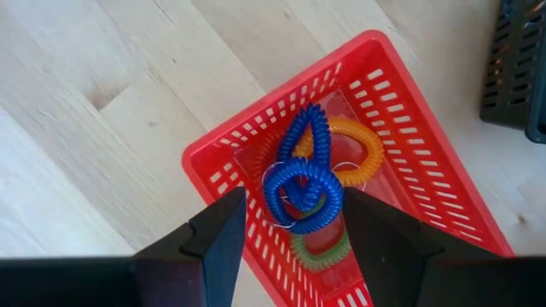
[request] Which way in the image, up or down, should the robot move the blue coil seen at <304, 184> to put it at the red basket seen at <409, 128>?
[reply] Up
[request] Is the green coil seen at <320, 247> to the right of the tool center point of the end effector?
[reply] Yep
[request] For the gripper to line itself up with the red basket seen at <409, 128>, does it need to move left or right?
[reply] Right
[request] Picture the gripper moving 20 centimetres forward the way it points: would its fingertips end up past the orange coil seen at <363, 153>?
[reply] Yep
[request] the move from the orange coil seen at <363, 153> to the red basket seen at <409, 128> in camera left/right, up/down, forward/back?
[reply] 1.2 centimetres to the right, 1.4 centimetres up, 3.8 centimetres back
